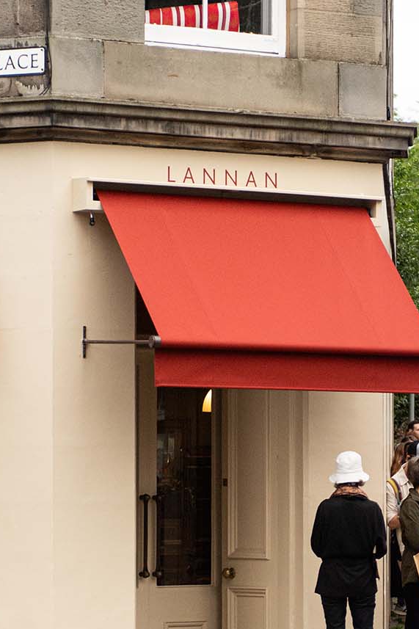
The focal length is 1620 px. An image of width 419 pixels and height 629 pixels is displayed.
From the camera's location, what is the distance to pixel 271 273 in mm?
11864

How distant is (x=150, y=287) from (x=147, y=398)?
1820 mm

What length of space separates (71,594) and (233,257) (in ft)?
8.84

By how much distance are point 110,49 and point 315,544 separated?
153 inches

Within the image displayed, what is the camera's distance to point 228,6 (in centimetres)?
1266

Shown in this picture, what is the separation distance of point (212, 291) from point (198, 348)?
556mm

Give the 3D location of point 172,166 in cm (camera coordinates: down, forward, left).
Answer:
(-110, 1206, 27)

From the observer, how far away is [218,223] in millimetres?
12022

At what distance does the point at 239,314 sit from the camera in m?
11.4

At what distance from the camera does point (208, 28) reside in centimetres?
1252

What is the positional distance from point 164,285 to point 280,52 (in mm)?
2387

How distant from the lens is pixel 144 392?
508 inches

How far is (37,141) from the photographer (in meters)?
11.7

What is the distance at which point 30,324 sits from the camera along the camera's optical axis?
1162cm

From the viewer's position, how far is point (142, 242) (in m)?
11.6

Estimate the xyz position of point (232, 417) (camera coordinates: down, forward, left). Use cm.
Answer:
(83, 1300, -19)

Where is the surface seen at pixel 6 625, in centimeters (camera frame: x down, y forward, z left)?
(222, 1150, 145)

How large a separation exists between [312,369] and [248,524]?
6.13ft
